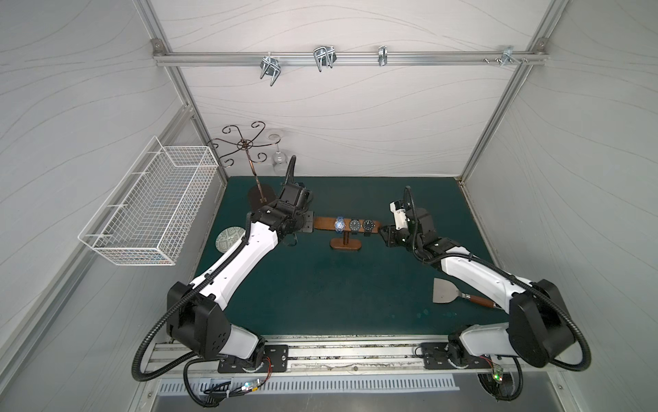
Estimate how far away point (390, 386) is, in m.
0.712
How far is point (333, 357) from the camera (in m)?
0.764
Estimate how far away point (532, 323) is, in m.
0.425
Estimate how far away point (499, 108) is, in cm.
97.3
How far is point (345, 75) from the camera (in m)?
0.877
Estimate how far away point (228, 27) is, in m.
0.767
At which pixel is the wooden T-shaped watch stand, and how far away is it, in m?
(320, 222), 0.892 m
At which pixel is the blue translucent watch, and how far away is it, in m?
(339, 225), 0.870 m
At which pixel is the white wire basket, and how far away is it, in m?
(150, 214), 0.702 m
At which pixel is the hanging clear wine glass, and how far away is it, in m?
(280, 160), 0.992 m
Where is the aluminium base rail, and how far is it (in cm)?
(315, 357), 76.4 cm
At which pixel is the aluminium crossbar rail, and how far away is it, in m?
(169, 52), 0.811 m
